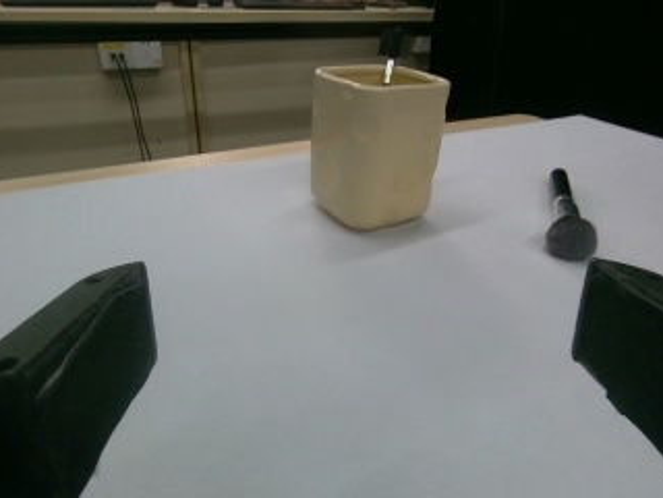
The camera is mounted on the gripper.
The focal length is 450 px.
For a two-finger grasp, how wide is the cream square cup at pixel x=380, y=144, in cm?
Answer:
Roughly 9.6 centimeters.
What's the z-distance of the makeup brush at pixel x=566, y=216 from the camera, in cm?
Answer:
Roughly 33.2 centimeters.
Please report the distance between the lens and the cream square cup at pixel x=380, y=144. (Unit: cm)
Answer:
Roughly 30.7 centimeters.
